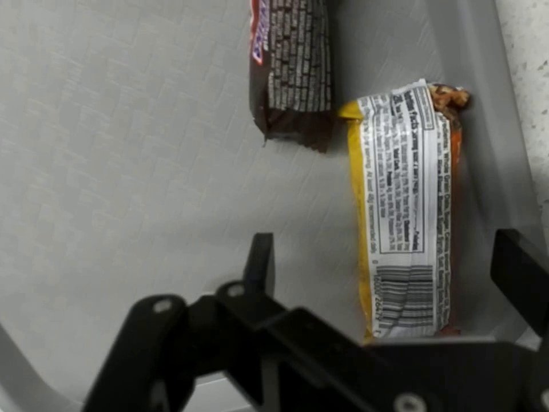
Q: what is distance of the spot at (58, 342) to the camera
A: 25.1 cm.
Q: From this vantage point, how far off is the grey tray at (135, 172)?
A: 20.3 cm.
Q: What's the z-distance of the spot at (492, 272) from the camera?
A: 15.6 cm.
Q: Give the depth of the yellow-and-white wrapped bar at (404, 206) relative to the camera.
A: 16.0 cm.
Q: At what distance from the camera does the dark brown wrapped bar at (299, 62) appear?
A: 14.5 cm.
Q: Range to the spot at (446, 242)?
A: 16.3 cm.
